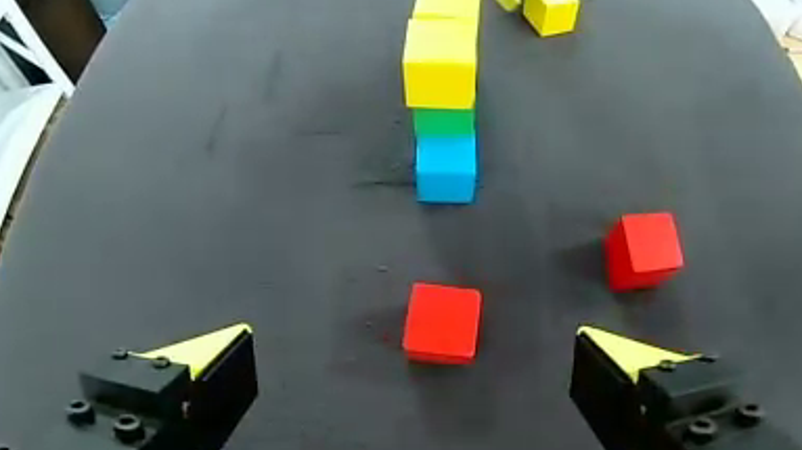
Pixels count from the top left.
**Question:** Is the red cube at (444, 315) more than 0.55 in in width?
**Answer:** yes

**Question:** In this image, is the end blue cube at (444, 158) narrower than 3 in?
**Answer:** yes

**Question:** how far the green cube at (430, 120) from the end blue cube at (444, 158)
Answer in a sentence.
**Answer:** In the real scene, the green cube at (430, 120) and the end blue cube at (444, 158) are separated by 0.8 in, point to point.

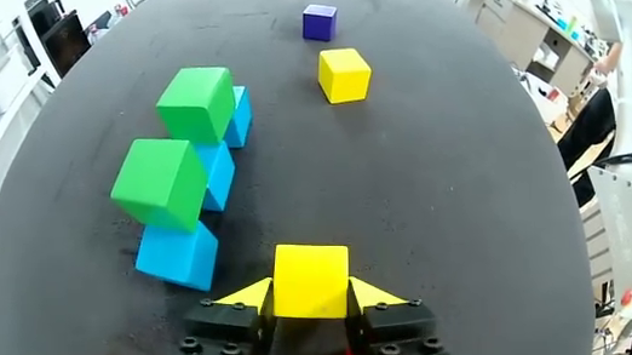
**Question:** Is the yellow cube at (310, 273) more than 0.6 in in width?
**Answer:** yes

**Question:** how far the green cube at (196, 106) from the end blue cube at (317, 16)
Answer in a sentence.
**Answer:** In the real scene, the green cube at (196, 106) and the end blue cube at (317, 16) are separated by 7.2 in, point to point.

